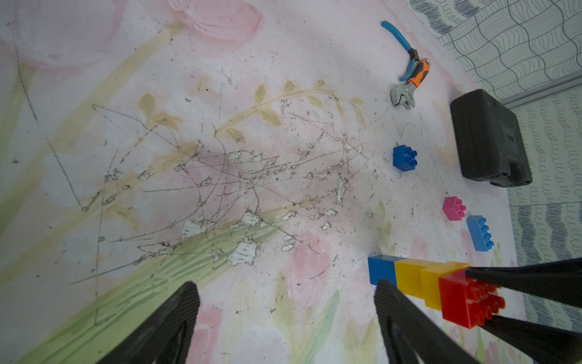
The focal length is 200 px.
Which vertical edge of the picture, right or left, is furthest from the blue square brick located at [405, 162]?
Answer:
Left
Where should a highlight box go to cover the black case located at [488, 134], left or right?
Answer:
Right
